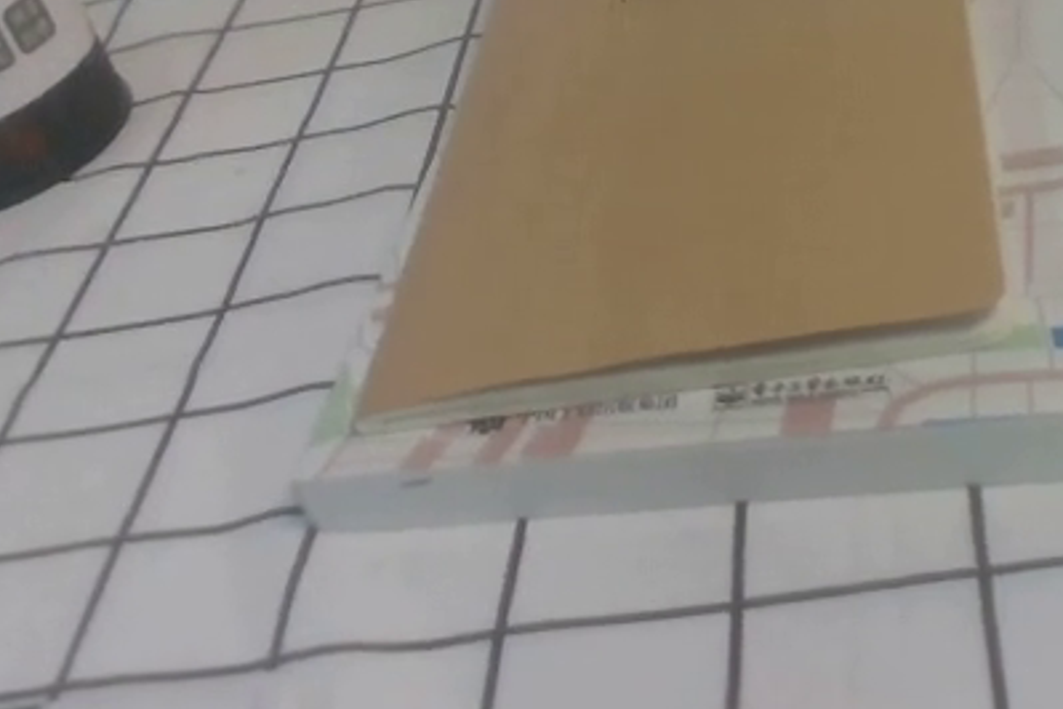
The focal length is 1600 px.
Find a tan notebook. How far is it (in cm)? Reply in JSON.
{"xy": [717, 147], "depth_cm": 38.8}
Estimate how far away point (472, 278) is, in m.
0.376
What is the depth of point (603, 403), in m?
0.339
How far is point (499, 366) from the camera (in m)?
0.347
